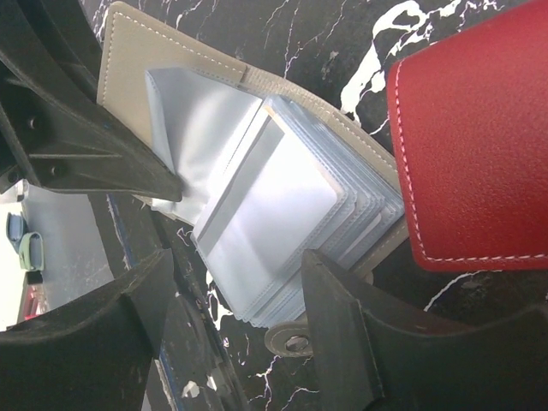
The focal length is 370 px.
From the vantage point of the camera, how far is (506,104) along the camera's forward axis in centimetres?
9.7

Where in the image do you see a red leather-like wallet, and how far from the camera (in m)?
(493,145), 0.099 m

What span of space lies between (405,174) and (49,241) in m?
0.712

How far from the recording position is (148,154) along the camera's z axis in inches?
7.02

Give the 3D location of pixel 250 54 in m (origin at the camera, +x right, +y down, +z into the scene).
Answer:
(-0.014, -0.089, 0.219)

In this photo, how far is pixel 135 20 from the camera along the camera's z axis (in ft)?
0.455

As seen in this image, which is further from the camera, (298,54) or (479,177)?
(298,54)

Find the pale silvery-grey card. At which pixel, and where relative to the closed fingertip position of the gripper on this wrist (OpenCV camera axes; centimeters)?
(271, 214), offset (1.4, -1.7, 0.9)

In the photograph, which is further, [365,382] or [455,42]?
[455,42]

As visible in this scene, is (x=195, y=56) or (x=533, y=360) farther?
(x=195, y=56)

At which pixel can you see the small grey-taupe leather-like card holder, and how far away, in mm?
[134,61], 150 mm

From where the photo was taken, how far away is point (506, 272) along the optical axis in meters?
0.129

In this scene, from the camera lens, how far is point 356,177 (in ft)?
0.467

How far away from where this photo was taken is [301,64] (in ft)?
0.624

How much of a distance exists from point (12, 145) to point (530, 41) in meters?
0.208

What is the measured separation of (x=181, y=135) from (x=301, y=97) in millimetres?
57

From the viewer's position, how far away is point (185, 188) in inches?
7.53

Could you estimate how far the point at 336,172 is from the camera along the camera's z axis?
13.9cm

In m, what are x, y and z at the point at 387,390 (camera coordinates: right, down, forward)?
(0.020, 0.033, 0.067)

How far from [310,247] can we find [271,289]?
3.3 centimetres
